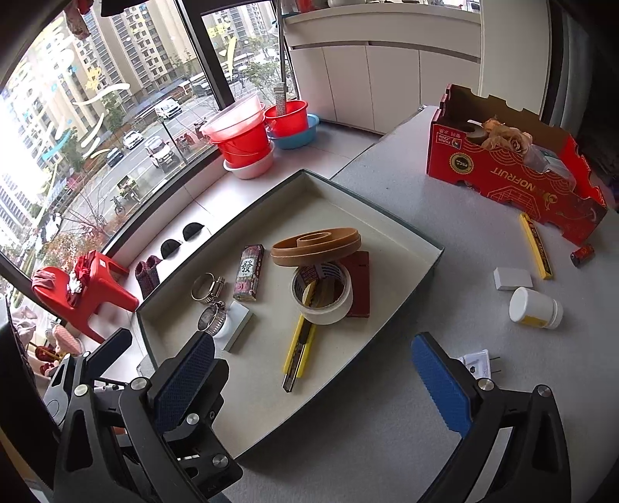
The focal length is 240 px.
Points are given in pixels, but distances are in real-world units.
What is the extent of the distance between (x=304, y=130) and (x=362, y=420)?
150.3 cm

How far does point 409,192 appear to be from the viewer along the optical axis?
292 millimetres

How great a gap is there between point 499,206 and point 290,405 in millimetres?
355

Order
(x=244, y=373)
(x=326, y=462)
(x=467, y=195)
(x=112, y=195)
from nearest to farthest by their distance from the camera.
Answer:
(x=326, y=462), (x=244, y=373), (x=467, y=195), (x=112, y=195)

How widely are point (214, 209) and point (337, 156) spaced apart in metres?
0.761

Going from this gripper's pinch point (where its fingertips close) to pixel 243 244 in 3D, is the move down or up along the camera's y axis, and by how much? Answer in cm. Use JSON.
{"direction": "up", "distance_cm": 6.2}

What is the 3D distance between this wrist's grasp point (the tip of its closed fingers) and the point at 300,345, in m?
0.084

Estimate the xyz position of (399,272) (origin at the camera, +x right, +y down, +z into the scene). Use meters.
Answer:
(0.088, 0.007, 0.232)

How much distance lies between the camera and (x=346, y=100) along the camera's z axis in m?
1.172

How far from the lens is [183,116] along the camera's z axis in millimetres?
1096

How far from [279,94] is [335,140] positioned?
1.511 ft

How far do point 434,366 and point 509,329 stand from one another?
176 millimetres

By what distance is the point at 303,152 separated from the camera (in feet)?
4.441

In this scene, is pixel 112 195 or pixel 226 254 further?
pixel 112 195

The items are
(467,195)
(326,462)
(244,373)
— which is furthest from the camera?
(467,195)

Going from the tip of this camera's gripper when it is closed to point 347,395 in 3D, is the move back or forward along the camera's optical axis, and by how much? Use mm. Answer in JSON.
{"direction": "forward", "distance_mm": 54}

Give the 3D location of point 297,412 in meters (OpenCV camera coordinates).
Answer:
(-0.011, 0.112, 0.156)

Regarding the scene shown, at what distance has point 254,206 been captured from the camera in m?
0.284

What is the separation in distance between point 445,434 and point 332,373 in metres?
0.121

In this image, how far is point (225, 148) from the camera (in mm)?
1129

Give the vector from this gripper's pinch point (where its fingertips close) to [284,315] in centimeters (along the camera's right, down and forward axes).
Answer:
(-2.9, 1.3, 10.0)

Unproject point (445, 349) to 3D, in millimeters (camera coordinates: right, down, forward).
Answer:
(122, 77, 184)

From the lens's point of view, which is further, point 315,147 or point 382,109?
point 315,147

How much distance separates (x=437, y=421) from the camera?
0.497 ft

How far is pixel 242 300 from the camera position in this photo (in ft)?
0.804

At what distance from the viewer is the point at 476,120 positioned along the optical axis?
33.7 cm

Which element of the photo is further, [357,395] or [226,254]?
[226,254]
